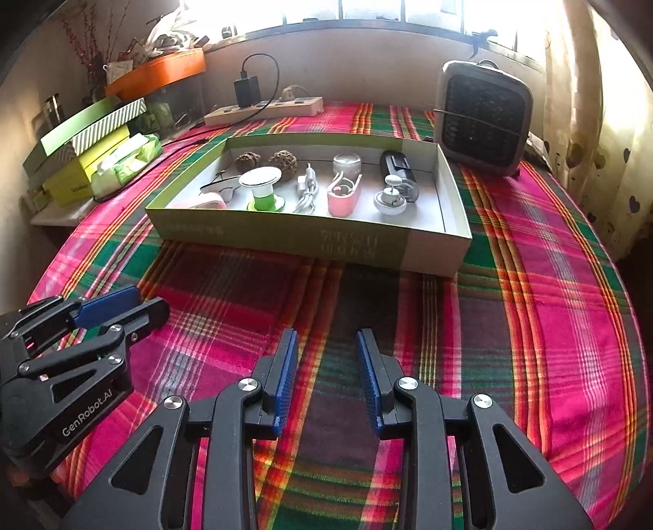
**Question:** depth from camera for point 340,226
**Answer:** 137 millimetres

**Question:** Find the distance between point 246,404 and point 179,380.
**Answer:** 75 millimetres

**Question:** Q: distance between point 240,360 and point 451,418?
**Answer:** 106 millimetres

